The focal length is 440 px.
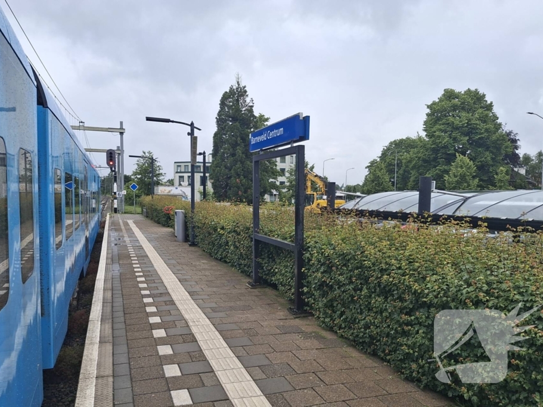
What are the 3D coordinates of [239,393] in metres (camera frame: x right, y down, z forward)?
(-0.29, 1.70, 3.96)

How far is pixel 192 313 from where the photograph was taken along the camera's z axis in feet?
21.3

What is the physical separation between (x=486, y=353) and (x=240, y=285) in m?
5.53

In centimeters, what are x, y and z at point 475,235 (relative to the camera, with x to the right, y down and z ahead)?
(212, 33, 462)

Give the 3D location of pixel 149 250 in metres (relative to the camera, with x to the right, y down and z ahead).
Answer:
(-3.77, 1.46, 13.67)

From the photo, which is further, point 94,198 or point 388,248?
point 94,198

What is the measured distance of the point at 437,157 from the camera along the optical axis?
4710 centimetres

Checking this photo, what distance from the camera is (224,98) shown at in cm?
4940

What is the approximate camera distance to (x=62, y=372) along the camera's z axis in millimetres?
4610

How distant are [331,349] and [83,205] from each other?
5846 mm

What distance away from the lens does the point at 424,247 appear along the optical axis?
184 inches

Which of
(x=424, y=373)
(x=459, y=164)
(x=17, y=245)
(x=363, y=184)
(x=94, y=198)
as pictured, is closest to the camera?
(x=17, y=245)

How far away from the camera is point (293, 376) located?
432 centimetres

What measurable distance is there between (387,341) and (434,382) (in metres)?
0.65

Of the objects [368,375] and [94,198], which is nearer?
[368,375]

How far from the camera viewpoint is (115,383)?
413cm

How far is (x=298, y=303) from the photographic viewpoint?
6401mm

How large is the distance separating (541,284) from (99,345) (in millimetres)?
4439

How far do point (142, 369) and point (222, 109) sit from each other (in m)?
46.7

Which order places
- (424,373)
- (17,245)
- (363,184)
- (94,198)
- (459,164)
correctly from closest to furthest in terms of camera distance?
(17,245) → (424,373) → (94,198) → (459,164) → (363,184)

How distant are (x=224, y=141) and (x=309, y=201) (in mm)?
38844

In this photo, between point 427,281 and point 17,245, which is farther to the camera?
point 427,281

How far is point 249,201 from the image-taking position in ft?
148
